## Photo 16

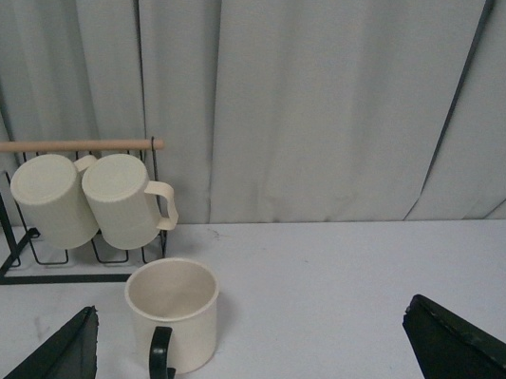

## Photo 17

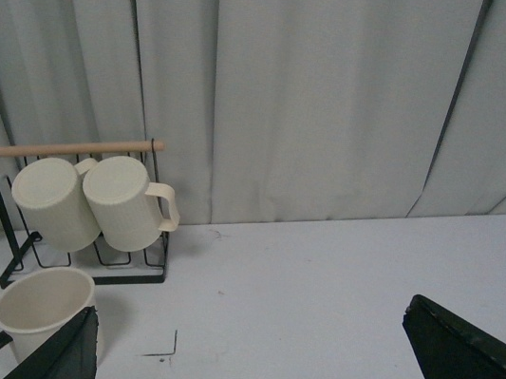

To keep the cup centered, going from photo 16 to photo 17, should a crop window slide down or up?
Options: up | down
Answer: up
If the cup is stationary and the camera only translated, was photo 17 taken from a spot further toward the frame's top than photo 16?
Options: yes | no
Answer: no
